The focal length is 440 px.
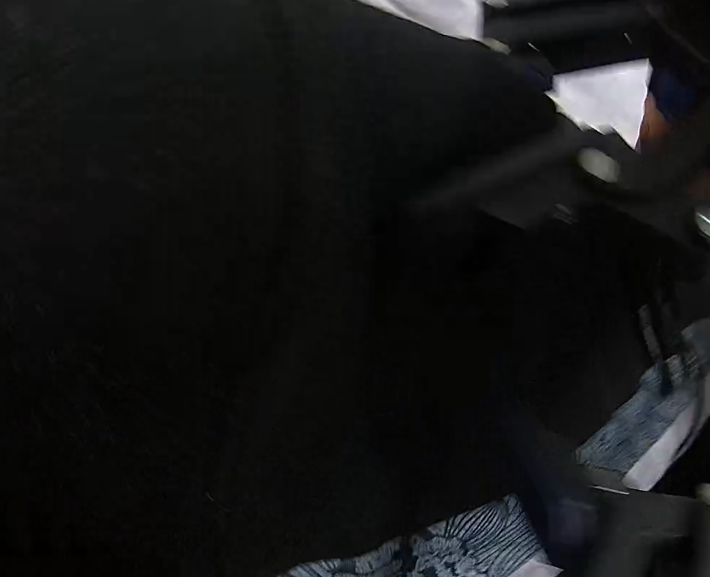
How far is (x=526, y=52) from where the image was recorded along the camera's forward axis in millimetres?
116

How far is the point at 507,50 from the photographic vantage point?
11.4 centimetres

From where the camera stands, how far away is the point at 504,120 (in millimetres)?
106

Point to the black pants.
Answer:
[173,243]

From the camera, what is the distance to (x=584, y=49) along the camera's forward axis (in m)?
0.116

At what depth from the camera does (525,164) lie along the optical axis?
10.2 centimetres

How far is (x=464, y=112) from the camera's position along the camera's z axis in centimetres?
10.6

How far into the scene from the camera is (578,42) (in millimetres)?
114

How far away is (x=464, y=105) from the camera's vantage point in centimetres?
10.5
